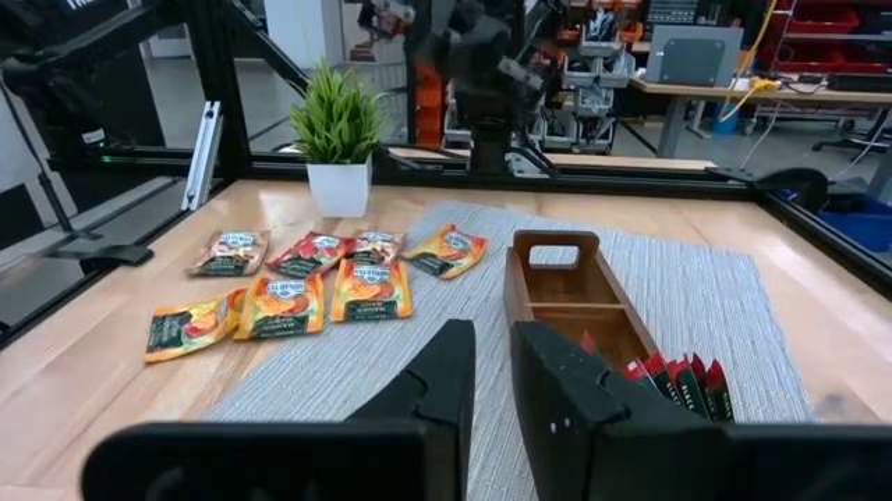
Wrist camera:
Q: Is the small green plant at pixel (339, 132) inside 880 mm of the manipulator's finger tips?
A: Yes.
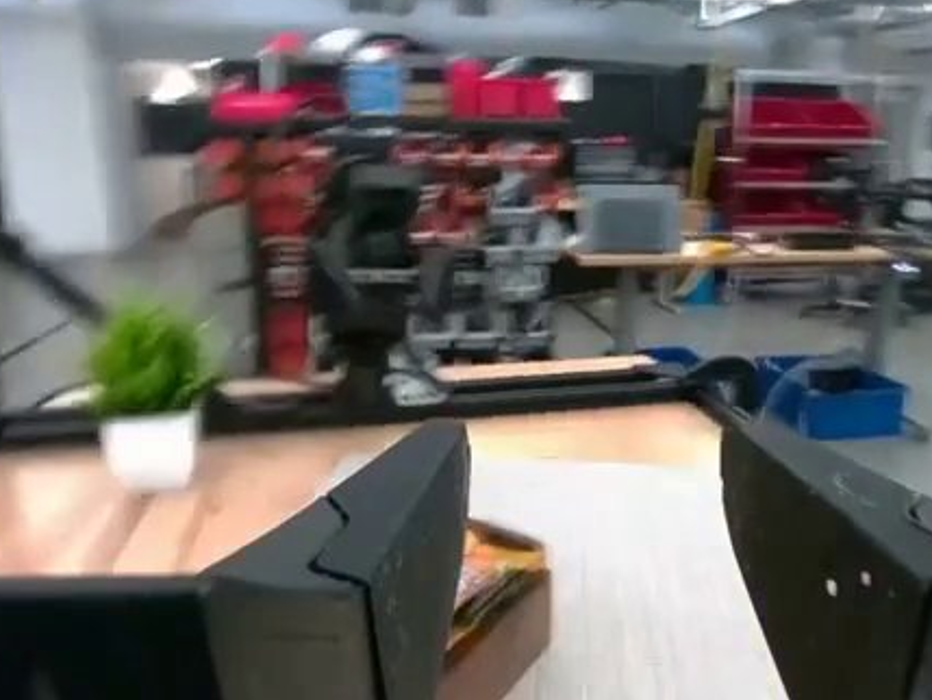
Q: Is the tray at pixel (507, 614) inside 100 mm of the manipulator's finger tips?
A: No.
